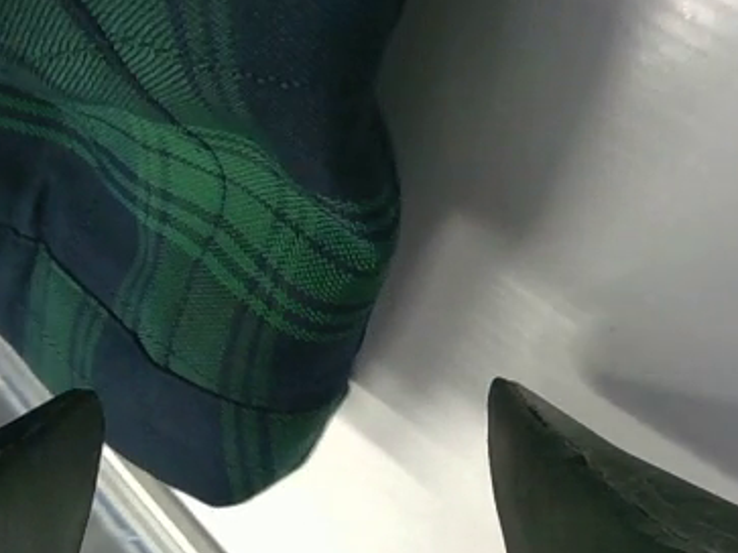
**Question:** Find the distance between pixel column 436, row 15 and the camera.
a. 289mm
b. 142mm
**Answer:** b

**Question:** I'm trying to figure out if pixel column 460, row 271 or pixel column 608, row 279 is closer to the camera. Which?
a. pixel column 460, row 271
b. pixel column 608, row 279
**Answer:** b

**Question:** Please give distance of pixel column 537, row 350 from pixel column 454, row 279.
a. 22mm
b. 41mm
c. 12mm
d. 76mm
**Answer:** a

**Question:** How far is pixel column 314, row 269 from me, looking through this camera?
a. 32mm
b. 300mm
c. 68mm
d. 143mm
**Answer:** d

